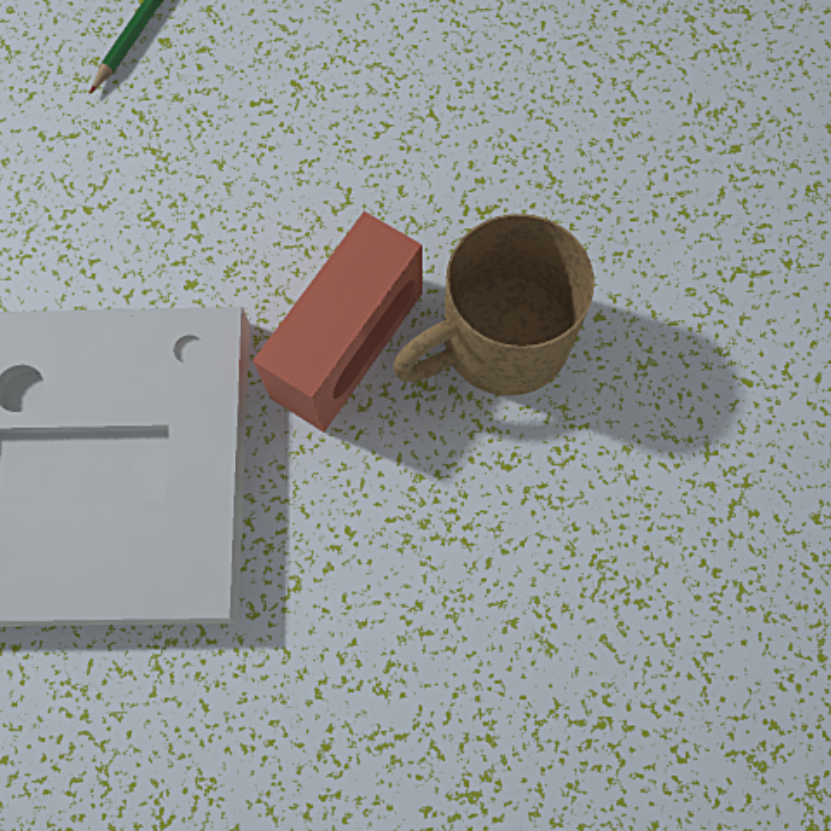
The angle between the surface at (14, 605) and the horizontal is 0°.
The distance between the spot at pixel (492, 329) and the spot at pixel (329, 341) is 11.0 cm.
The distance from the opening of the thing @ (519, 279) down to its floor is 7.2 cm.
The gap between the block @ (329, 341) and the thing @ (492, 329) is 1.9 cm.
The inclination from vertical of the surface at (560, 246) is 0°.
